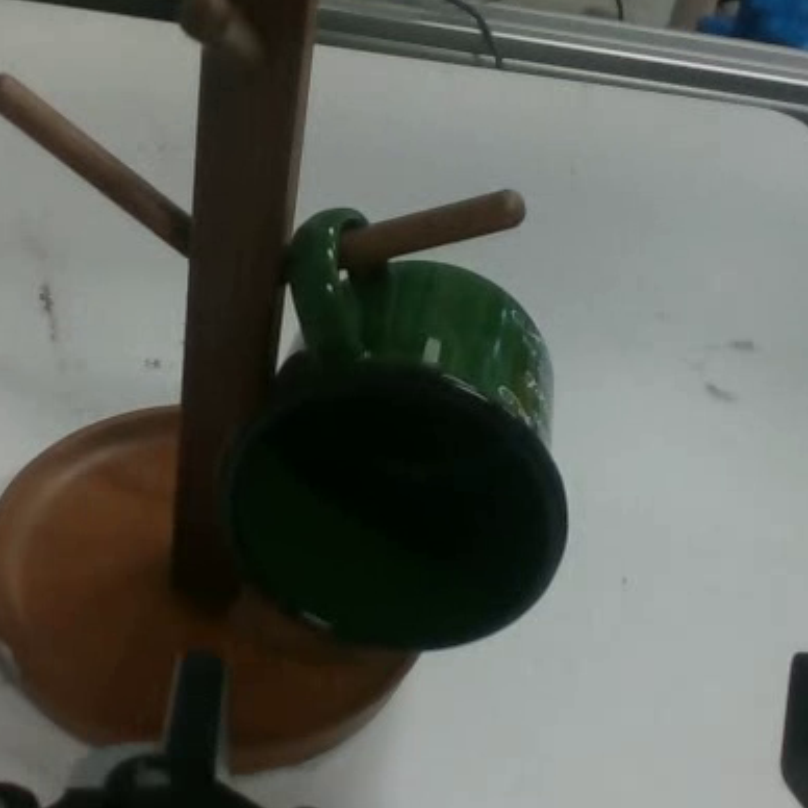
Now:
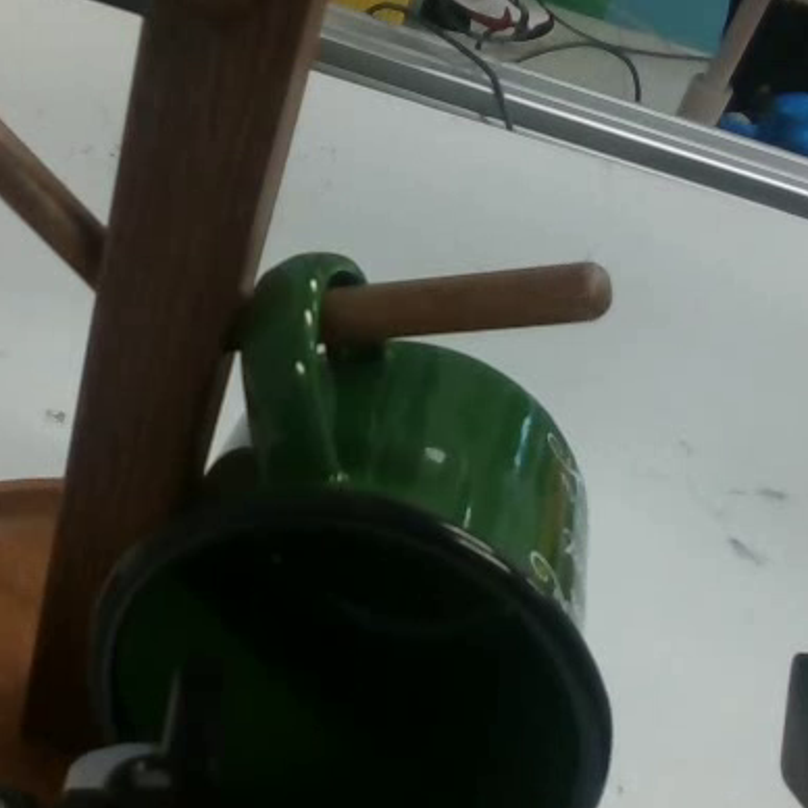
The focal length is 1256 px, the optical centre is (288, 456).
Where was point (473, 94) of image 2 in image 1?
[463, 37]
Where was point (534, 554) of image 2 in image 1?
[502, 387]
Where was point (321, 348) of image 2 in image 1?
[343, 273]
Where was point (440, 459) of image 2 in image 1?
[435, 334]
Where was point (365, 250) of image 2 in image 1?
[377, 190]
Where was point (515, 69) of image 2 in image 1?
[500, 7]
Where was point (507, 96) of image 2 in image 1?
[494, 34]
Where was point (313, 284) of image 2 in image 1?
[331, 230]
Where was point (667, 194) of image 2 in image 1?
[638, 104]
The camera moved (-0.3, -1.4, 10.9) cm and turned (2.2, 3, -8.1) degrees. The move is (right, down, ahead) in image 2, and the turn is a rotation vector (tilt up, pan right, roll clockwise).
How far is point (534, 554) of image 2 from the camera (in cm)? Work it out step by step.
Same point in image 1: (502, 387)
Lens distortion: small
Without the rotation = (502, 387) rotated by (-2.2, -3, 8.1) degrees = (439, 461)
Disparity in x = 439 − 534 = -95 px
Pixels from centre = 439 − 288 = 151 px
Depth = (focal length × move right − pixels from centre × move ahead) / disparity = (1256 × (-0.3) − 151 × 10.9) / (-95) = (-376.8 − 1645.9) / (-95) = -2022.7 / (-95) = 21.3 cm
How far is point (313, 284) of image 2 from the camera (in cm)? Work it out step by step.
Same point in image 1: (331, 230)
Lens distortion: small
Without the rotation = (331, 230) rotated by (-2.2, -3, 8.1) degrees = (293, 283)
Disparity in x = 293 − 313 = -20 px
Pixels from centre = 293 − 288 = 5 px
Depth = (focal length × move right − pixels from centre × move ahead) / disparity = (1256 × (-0.3) − 5 × 10.9) / (-20) = (-376.8 − 54.5) / (-20) = -431.3 / (-20) = 21.6 cm
